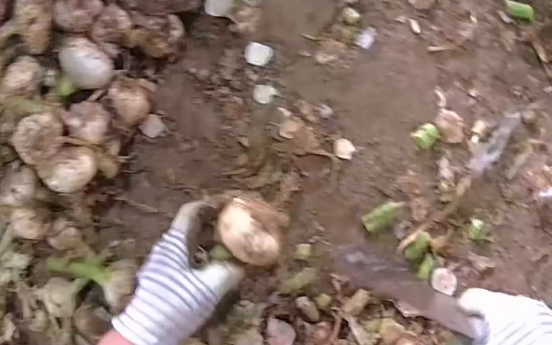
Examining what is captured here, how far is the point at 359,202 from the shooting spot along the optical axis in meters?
0.449

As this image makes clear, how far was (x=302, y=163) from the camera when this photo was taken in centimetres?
45.5

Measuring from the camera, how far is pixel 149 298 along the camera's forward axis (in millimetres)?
303

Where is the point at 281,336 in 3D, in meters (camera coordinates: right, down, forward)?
(0.004, 0.187, 0.453)

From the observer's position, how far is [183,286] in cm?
30.4

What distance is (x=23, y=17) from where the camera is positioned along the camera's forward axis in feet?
1.101

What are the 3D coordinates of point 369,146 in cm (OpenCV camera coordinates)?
(10.2, -2.9, 45.3)

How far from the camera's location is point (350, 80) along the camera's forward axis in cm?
45.7

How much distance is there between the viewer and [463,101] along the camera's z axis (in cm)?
43.5

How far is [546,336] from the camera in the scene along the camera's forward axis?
0.251 metres

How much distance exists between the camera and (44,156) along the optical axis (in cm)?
36.5

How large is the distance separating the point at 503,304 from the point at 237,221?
21.3cm

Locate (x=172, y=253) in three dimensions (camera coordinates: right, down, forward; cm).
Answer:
(-8.2, 6.2, 31.9)
